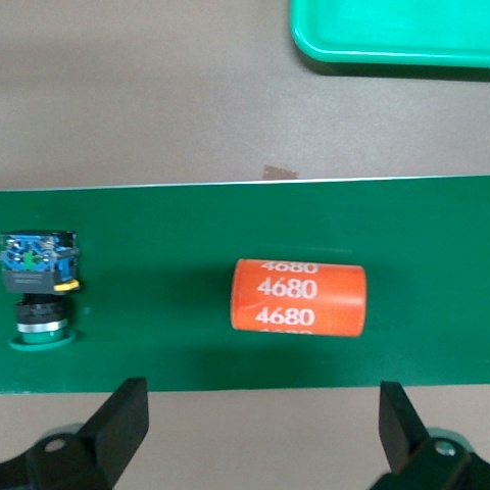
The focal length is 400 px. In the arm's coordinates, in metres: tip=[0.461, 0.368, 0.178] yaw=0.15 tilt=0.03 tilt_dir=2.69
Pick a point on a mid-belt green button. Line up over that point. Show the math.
Mid-belt green button: at (33, 281)
Where the gripper would land: (277, 335)
Error right in the image ≈ -0.162 m
Error up in the image ≈ 0.030 m
Image right, in the arm's axes = (cos(yaw), sin(yaw)) = (cos(0.15), sin(0.15)) = (0.989, 0.149)
Image up, in the arm's axes = (-sin(yaw), cos(yaw)) = (-0.149, 0.989)
Move = error right × image right + error up × image up = -0.162 × (0.989, 0.149) + 0.030 × (-0.149, 0.989) = (-0.165, 0.006) m
Goal = tip + move = (0.461, 0.368) + (-0.165, 0.006) = (0.296, 0.374) m
Length of the move = √((-0.165)² + 0.006²) = 0.165 m
Lined up to begin with (within 0.02 m)? 0.165 ≥ 0.02, so no
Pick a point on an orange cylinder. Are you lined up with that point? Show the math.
Orange cylinder: at (297, 296)
Where the gripper would land: (277, 335)
Error right in the image ≈ 0.012 m
Error up in the image ≈ 0.025 m
Image right, in the arm's axes = (cos(yaw), sin(yaw)) = (cos(0.15), sin(0.15)) = (0.989, 0.149)
Image up, in the arm's axes = (-sin(yaw), cos(yaw)) = (-0.149, 0.989)
Move = error right × image right + error up × image up = 0.012 × (0.989, 0.149) + 0.025 × (-0.149, 0.989) = (0.008, 0.027) m
Goal = tip + move = (0.461, 0.368) + (0.008, 0.027) = (0.469, 0.395) m
Length of the move = √(0.008² + 0.027²) = 0.028 m
Lined up (within 0.02 m)? 0.028 ≥ 0.02, so no
